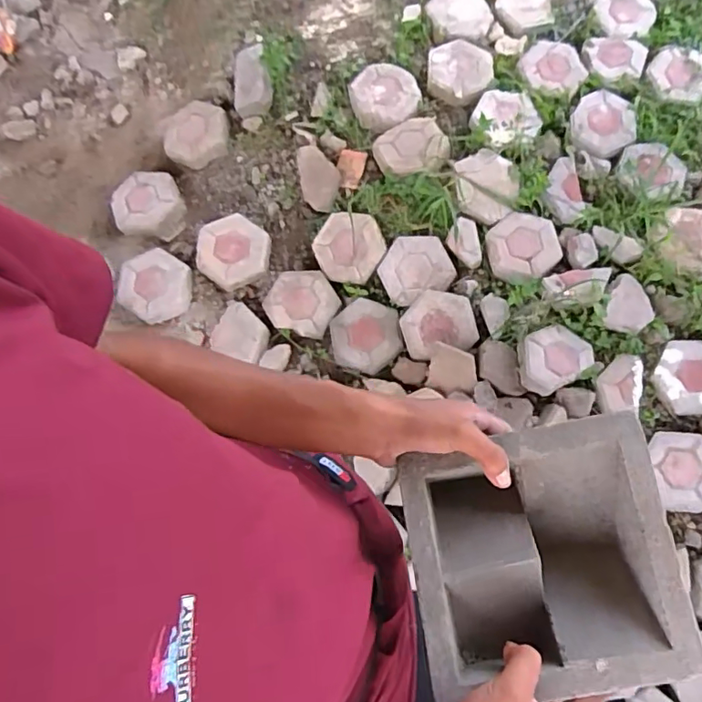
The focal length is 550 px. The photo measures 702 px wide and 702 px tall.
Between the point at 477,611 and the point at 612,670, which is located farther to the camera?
the point at 477,611

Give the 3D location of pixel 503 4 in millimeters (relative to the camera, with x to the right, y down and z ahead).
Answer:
(503, -1086, 1860)

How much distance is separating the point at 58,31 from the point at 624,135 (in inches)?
73.32

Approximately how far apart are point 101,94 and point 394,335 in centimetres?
128.9

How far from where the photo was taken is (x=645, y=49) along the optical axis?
1745 mm

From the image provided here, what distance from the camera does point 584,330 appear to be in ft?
4.802

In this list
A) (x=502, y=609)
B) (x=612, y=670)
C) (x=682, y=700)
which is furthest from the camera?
(x=682, y=700)

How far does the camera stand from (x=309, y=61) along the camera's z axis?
71.98 inches

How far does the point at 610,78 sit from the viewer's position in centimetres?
174.0

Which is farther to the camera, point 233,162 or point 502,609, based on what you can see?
point 233,162

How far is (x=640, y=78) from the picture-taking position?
172.4 centimetres

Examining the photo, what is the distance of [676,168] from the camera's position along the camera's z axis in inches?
62.05

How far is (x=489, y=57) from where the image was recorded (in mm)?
1798

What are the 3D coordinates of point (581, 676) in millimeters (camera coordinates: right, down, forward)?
(167, 236, 358)

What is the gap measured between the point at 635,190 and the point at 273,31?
121.6cm

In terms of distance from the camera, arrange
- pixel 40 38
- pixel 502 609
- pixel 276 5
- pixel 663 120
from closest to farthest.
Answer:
pixel 502 609 → pixel 663 120 → pixel 276 5 → pixel 40 38

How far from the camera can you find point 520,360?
1467 millimetres

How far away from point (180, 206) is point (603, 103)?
132.7 cm

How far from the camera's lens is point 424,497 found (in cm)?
42.7

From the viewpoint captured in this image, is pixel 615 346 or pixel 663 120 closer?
pixel 615 346

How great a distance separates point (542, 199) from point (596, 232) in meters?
0.183

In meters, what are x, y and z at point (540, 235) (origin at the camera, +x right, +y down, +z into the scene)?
(0.548, -0.319, 1.571)

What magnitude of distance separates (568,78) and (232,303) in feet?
4.054
